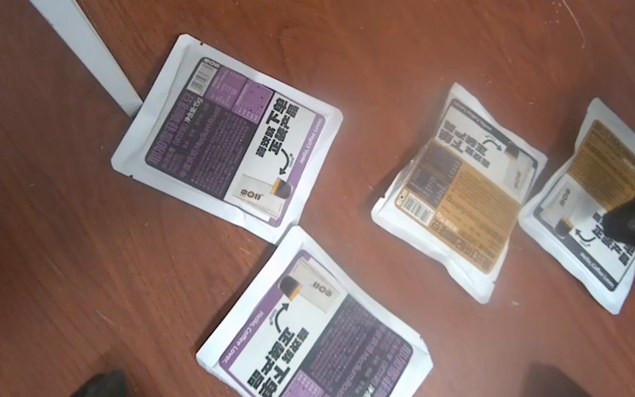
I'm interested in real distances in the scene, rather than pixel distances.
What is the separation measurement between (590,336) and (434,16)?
250 millimetres

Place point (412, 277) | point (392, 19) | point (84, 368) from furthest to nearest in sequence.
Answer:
point (392, 19), point (412, 277), point (84, 368)

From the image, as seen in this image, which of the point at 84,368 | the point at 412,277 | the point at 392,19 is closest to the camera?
the point at 84,368

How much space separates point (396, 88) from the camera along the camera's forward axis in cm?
31.4

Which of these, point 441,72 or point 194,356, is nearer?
point 194,356

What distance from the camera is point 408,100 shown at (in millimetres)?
314

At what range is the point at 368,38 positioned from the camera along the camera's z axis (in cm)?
31.6

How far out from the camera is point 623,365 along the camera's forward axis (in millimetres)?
312

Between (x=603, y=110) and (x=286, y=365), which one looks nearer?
(x=286, y=365)

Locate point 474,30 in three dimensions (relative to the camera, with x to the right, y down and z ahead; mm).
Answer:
(129, -129, 330)

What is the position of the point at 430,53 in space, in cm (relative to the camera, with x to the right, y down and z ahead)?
(9.0, -10.8, 32.2)

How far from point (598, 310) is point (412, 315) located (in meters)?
0.142

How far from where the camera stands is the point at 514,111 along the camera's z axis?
1.074ft

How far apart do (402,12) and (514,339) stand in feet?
0.785

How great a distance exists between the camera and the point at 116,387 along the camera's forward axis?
0.087m

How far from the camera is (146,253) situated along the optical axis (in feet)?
0.901

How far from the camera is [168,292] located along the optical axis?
274 mm

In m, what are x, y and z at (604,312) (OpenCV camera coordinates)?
(0.210, 0.076, 0.316)

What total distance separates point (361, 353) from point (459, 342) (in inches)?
2.83

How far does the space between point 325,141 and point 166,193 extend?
10.9 cm

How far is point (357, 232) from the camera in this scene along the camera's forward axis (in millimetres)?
296

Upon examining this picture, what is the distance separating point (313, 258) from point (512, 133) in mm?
179

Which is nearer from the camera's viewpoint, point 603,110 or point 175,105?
point 175,105
